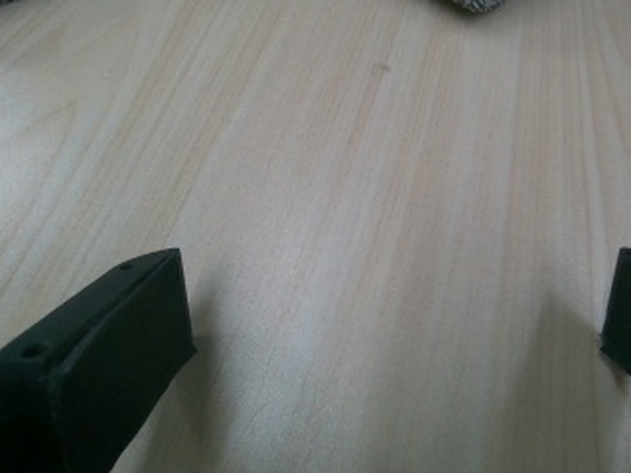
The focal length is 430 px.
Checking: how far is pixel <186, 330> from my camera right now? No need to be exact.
Around 8 centimeters.
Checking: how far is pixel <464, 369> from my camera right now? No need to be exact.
Around 9 centimeters.
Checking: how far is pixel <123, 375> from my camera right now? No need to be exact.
Around 7 centimeters.
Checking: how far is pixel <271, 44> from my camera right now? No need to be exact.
Around 14 centimeters.
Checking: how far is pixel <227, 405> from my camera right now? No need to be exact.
Around 9 centimeters.
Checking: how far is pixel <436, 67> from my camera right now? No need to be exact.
Around 13 centimeters.
